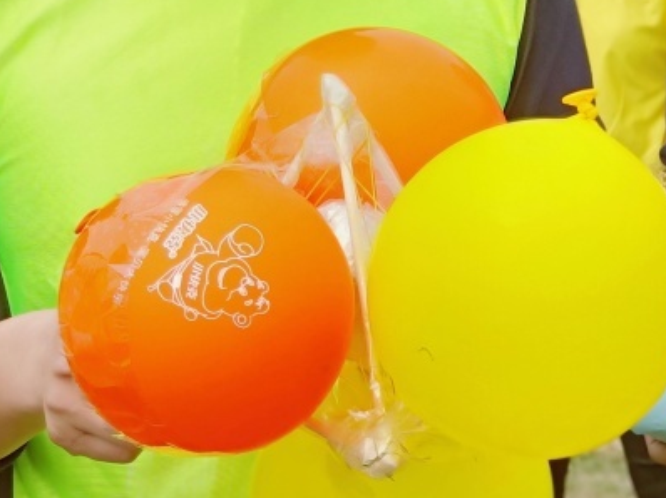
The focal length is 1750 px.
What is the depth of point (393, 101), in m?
1.343
